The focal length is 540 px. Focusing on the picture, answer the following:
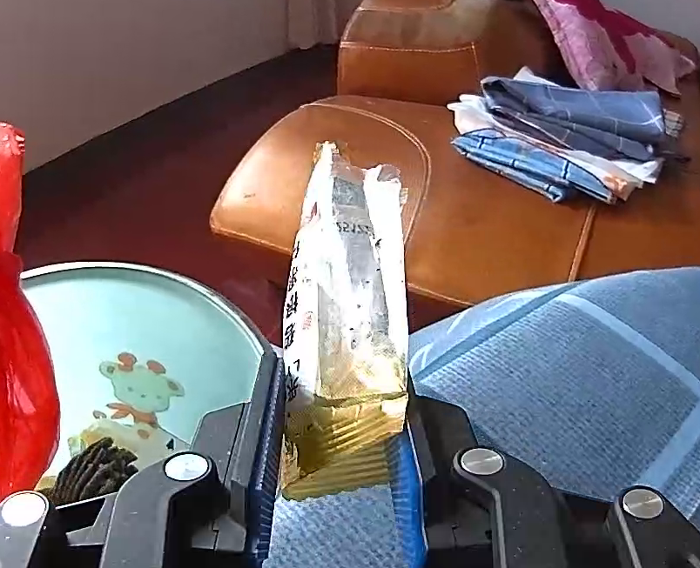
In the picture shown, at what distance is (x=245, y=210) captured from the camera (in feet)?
2.958

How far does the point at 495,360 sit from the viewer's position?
9.03 inches

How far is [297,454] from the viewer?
0.107 meters

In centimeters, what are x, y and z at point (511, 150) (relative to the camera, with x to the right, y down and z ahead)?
(26.4, -21.3, 82.8)

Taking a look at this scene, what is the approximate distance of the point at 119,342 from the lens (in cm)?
32.2

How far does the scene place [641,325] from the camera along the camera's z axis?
246 mm

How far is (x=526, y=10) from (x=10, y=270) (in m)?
1.377

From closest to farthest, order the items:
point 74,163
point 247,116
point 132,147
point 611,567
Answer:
point 611,567 < point 74,163 < point 132,147 < point 247,116

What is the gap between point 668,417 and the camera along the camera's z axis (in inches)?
7.98

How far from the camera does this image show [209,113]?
2092 millimetres

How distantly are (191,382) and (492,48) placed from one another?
40.93 inches

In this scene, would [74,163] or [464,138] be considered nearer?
[464,138]

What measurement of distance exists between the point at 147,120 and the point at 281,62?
0.864 meters

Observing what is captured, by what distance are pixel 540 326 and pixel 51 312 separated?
27.8cm

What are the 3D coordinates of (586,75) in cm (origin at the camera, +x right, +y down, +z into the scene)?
(59.5, -50.3, 117.0)

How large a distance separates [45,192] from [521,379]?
5.640 ft

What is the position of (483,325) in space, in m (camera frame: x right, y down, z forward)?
(0.065, 0.021, 0.257)

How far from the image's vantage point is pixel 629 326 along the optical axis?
24.5cm

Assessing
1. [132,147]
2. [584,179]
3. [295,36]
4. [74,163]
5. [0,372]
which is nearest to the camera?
[0,372]

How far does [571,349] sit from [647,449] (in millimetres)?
61

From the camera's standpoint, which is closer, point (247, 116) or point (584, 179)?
point (584, 179)

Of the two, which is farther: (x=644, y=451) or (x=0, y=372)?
(x=644, y=451)

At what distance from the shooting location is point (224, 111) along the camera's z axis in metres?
2.116
